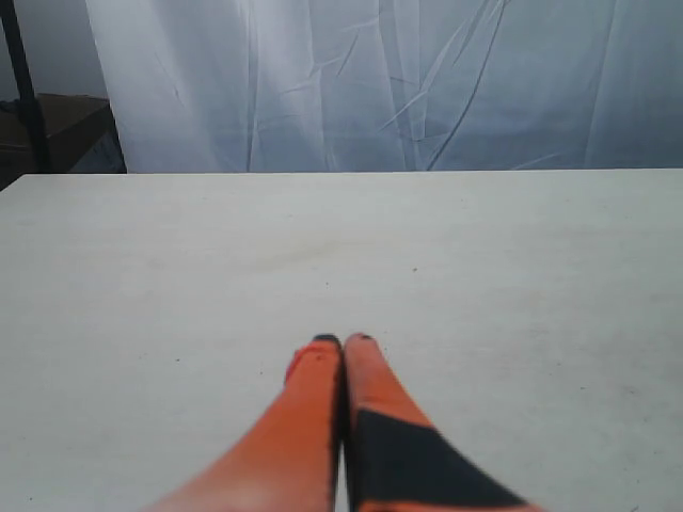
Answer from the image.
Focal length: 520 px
For pixel 190,165 and pixel 266,338, which is farther from the camera?
pixel 190,165
Say how far pixel 190,165 is from pixel 26,36. Measure in cm.
36.1 centimetres
Where along the depth axis is pixel 53,34, counting from the camera? Measure in cm.
86.6 centimetres
quick check: pixel 26,36 or pixel 244,284 closer to cam?
pixel 244,284
Say how far pixel 266,338 is from pixel 466,91. Measure in cm.
53.0 centimetres
Distance, pixel 244,284 to pixel 637,326? Measure in cm.
32.7 centimetres
